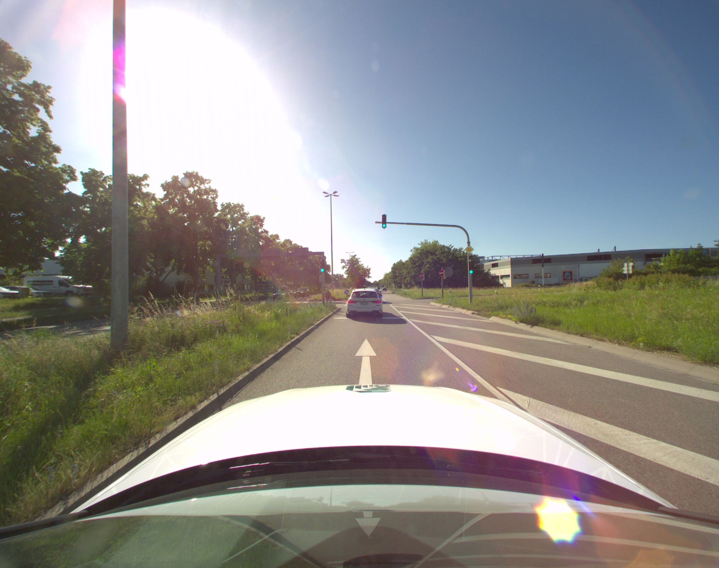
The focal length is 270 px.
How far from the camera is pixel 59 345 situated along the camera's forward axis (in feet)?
12.8

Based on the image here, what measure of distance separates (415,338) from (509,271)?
242 feet

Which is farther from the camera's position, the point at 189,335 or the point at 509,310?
the point at 509,310

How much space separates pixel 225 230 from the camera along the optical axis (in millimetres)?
38344

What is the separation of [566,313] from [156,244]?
33041 mm

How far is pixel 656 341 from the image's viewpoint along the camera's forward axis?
5743 mm

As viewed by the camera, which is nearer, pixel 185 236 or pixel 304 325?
pixel 304 325

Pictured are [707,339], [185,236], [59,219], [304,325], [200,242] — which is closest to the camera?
[707,339]

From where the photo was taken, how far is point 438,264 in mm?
75059

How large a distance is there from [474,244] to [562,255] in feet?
205

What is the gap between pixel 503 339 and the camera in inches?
301

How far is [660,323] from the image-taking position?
7.04 meters

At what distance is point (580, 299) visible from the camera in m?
15.6

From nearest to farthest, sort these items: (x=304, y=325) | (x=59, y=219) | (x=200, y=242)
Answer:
(x=304, y=325), (x=59, y=219), (x=200, y=242)

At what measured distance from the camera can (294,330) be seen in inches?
328

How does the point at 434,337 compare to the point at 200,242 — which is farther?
the point at 200,242

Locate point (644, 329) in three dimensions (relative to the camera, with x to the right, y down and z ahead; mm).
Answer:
(6850, 1135, 6589)

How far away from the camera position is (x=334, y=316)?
13882 mm

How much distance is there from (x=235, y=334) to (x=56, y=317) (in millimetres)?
18067

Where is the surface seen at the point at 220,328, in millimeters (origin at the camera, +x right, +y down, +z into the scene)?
(-3770, 1190, 7065)

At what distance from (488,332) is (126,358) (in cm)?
925

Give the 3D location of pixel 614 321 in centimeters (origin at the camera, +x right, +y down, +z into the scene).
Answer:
(670, 104, 721)

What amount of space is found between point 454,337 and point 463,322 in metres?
3.44
